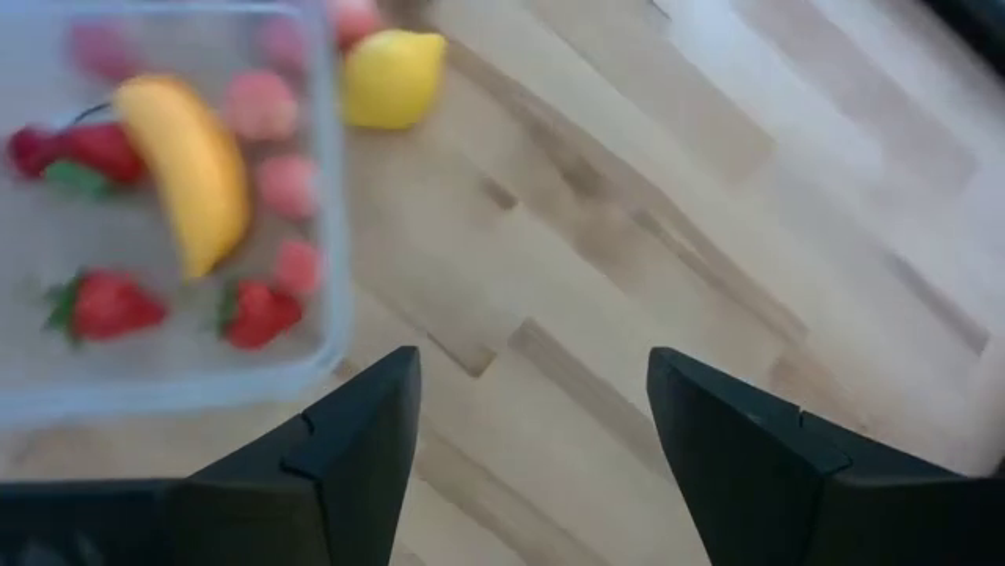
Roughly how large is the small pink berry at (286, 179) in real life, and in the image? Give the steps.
True size ≈ 3.1 cm
Opposite edges: (286, 154), (286, 216)
Size in the image = 216 - 154 = 62 px
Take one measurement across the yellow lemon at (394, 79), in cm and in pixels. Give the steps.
True size ≈ 4.5 cm
Opposite edges: (343, 74), (439, 84)
Size in the image = √((439 - 343)² + (84 - 74)²) = 97 px
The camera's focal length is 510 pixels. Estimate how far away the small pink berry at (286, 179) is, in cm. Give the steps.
Depth = focal length × true size / size in the image = 510 × 3.1 / 62 = 25.5 cm
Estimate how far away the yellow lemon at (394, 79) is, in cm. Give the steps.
Depth = focal length × true size / size in the image = 510 × 4.5 / 97 = 23.7 cm
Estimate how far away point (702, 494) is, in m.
0.086
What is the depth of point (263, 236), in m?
0.258
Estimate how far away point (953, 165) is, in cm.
32.0
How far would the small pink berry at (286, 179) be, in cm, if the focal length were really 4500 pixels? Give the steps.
Depth = focal length × true size / size in the image = 4500 × 3.1 / 62 = 225.0 cm
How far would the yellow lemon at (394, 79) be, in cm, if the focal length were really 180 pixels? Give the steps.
Depth = focal length × true size / size in the image = 180 × 4.5 / 97 = 8.4 cm
